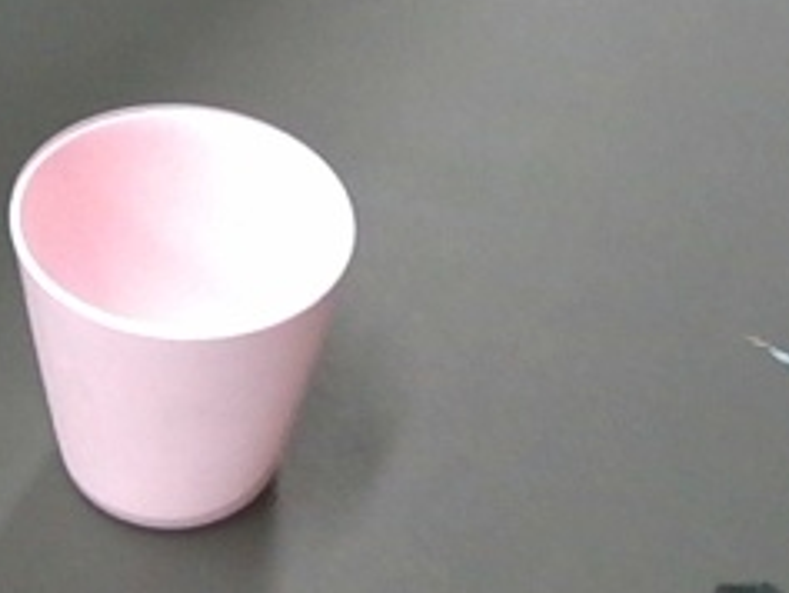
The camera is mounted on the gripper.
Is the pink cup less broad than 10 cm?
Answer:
yes
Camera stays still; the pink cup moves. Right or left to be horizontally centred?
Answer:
right
